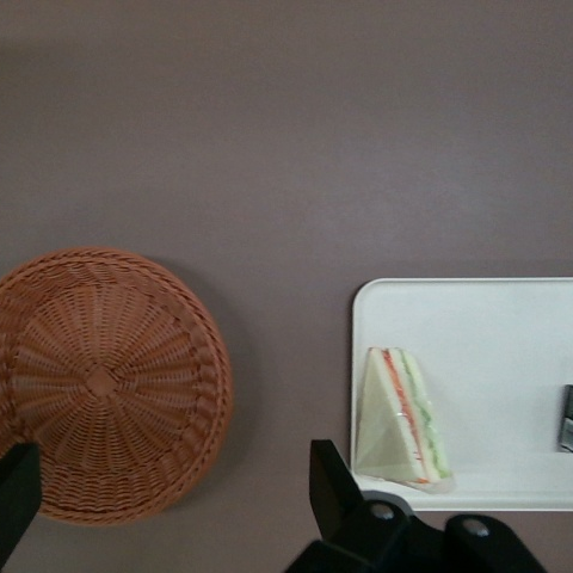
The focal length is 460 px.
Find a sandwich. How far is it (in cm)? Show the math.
Location: (398, 414)
Edge pixels: (402, 484), (410, 355)
Size in the image = √((410 − 402)² + (484 − 355)²) = 129 px
Actual size ≈ 13.8 cm
Distance = focal length × actual size / size in the image = 460 × 13.8 / 129 = 49.2 cm
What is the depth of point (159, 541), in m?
0.538
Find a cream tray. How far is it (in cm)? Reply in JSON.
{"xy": [516, 322], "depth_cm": 51.3}
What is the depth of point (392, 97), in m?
0.507
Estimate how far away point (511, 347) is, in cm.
51.5
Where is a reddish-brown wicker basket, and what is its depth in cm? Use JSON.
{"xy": [94, 382], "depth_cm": 52.1}
